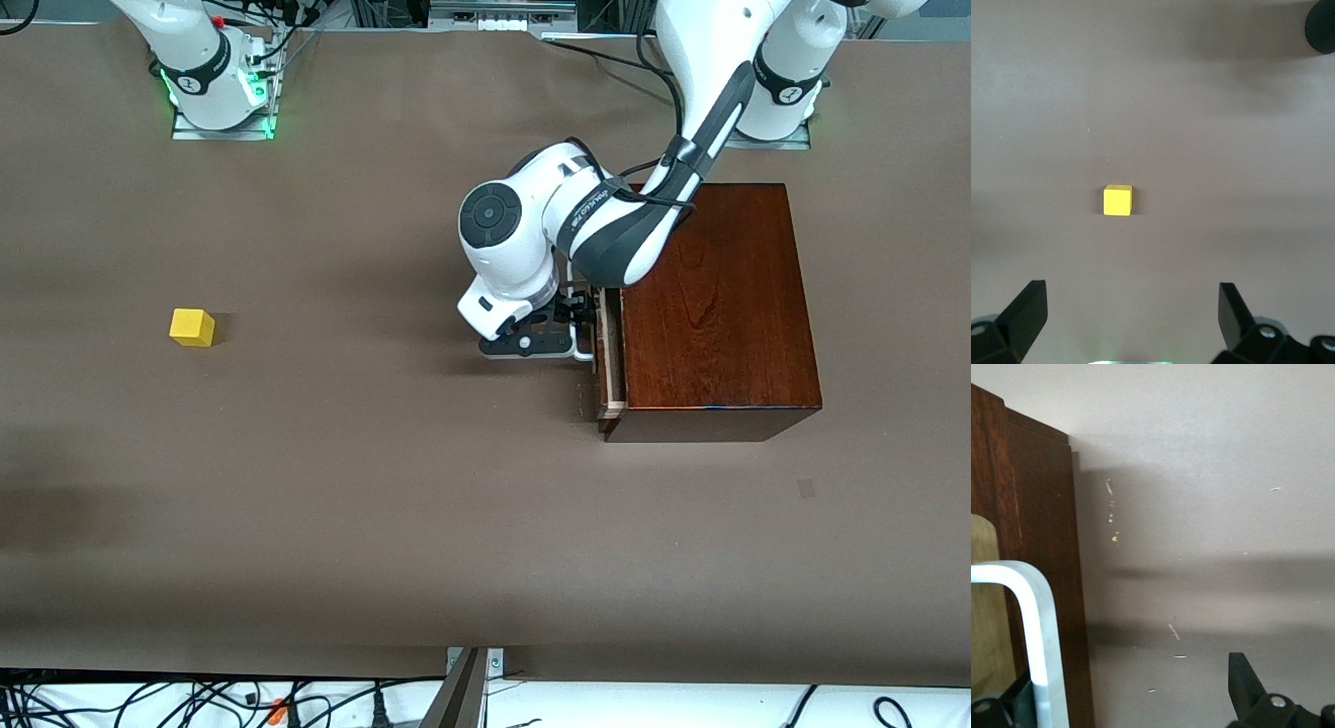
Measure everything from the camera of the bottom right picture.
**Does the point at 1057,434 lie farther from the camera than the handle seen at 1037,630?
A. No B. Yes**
B. Yes

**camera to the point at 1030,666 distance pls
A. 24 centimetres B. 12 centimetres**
B. 12 centimetres

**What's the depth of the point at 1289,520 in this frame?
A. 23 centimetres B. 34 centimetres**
A. 23 centimetres

